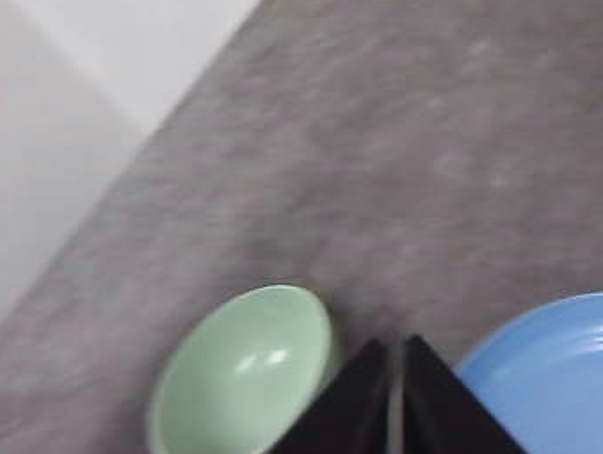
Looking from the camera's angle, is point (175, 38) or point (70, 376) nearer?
point (70, 376)

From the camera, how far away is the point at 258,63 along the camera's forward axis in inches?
36.97

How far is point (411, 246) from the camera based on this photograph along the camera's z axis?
587mm

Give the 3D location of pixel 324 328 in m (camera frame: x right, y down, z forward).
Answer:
(0.015, 0.066, 0.531)

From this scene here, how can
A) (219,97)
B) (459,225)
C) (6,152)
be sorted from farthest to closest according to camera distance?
(6,152), (219,97), (459,225)

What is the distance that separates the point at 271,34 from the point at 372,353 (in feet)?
2.934

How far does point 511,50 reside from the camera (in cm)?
67.2

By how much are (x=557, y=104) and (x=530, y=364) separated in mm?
232

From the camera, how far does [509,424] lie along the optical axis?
0.439m

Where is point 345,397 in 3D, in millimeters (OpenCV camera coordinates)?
(6, 21, 102)

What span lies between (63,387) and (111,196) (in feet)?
0.854

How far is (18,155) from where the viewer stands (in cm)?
145.2

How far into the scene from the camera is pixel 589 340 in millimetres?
436

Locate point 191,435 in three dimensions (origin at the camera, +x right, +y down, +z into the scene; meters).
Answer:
(-0.075, 0.144, 0.584)

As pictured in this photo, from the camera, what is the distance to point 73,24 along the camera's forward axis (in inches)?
53.37

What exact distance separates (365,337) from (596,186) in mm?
188

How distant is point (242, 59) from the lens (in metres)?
0.973

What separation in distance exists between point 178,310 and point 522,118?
0.330m

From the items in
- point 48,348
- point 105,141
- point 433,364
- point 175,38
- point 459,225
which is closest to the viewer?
point 433,364

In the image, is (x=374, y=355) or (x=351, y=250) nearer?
(x=374, y=355)

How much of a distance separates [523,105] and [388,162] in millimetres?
123

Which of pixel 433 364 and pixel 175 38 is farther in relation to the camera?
pixel 175 38

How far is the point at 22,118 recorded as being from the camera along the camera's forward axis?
143.8 centimetres
